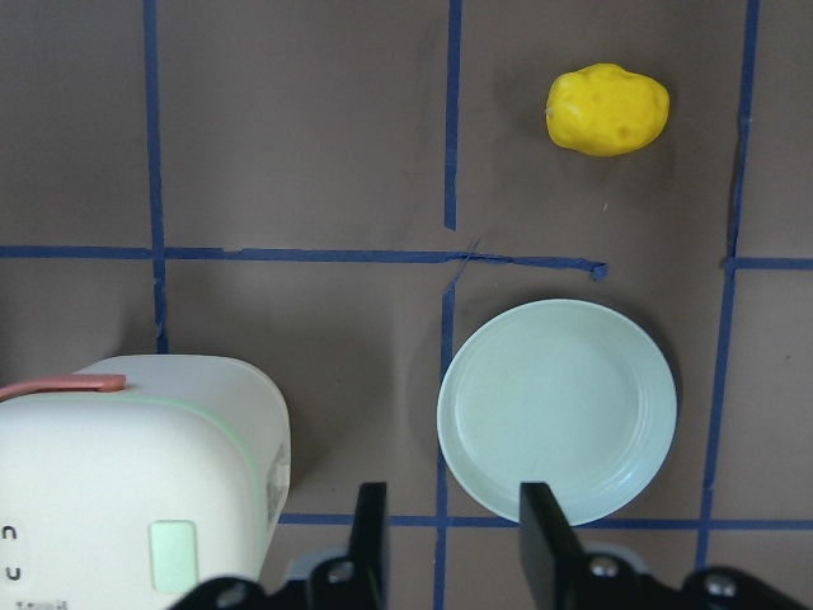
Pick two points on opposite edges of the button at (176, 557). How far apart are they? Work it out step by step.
Actual size ≈ 2.5 cm
Endpoints: (151, 557), (196, 557)
Size in the image = 196 - 151 = 45 px
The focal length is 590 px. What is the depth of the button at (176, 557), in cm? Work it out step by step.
Depth = focal length · actual size / size in the image = 590 · 2.5 / 45 = 32.8 cm
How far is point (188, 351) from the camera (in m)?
0.50
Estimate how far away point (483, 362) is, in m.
0.49
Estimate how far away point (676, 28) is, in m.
0.46
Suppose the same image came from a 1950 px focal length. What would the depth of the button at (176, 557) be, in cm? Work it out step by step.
Depth = focal length · actual size / size in the image = 1950 · 2.5 / 45 = 108.3 cm
